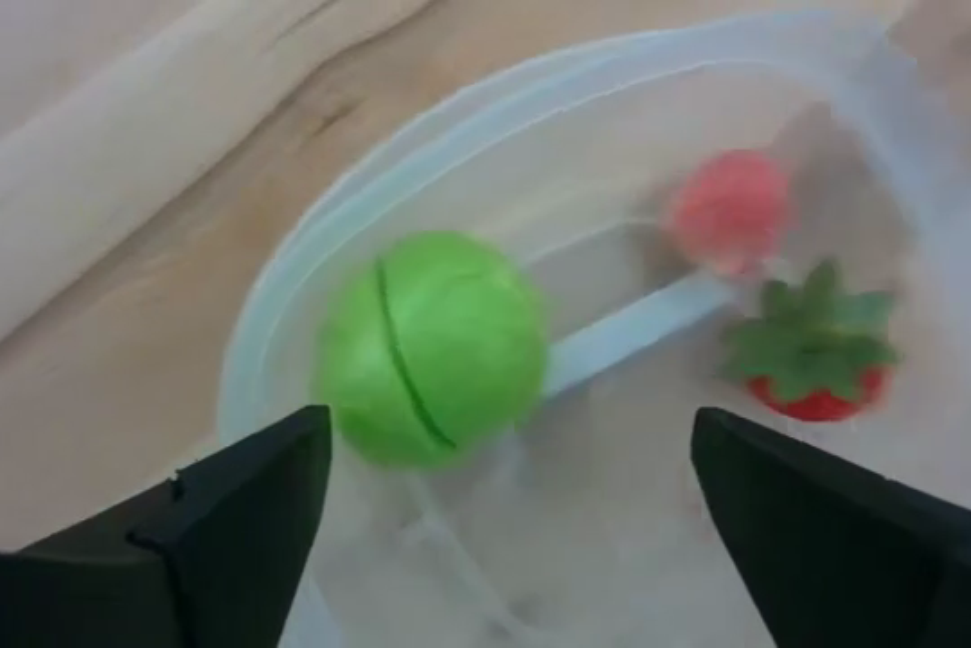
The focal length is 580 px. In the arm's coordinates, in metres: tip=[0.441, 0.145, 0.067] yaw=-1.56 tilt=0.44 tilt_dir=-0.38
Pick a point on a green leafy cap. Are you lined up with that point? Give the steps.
Green leafy cap: at (815, 351)
Spot straight below the gripper: (499, 424)
Offset right in the picture ≈ 0.078 m
Offset up in the picture ≈ 0.015 m
Picture right, in the arm's axes = (cos(yaw), sin(yaw)) = (cos(-1.56), sin(-1.56)) = (0.011, -1.000)
Picture up, in the arm's axes = (-sin(yaw), cos(yaw)) = (1.000, 0.011)
Move = offset right · picture right + offset up · picture up = 0.078 · (0.011, -1.000) + 0.015 · (1.000, 0.011) = (0.016, -0.078) m
Goal = tip + move = (0.441, 0.145) + (0.016, -0.078) = (0.457, 0.067) m
Distance to move = √(0.016² + (-0.078)²) = 0.080 m
Lined up (within 0.02 m)? 0.080 ≥ 0.02, so no
